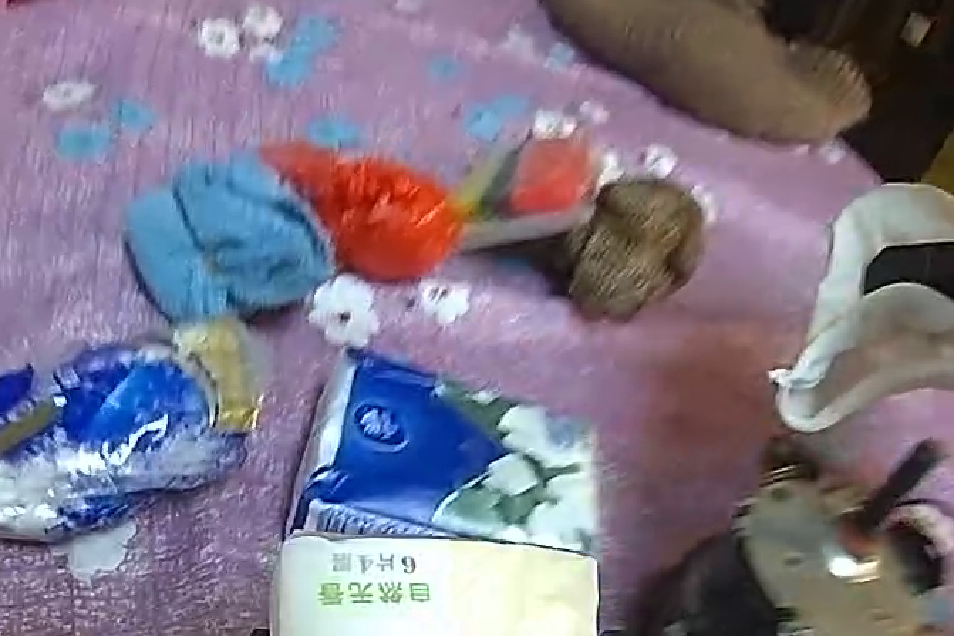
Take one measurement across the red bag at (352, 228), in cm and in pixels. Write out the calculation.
True size ≈ 3.7 cm
Endpoints: (343, 271), (369, 157)
Apparent size = √((369 − 343)² + (271 − 157)²) = 117 px
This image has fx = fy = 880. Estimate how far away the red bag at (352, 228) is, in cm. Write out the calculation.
Distance = focal length × true size ÷ apparent size = 880 × 3.7 ÷ 117 = 27.8 cm
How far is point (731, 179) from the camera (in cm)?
45.8
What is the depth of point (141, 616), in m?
0.18
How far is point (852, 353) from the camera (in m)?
0.22
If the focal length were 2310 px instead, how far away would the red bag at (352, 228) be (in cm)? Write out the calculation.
Distance = focal length × true size ÷ apparent size = 2310 × 3.7 ÷ 117 = 73.1 cm
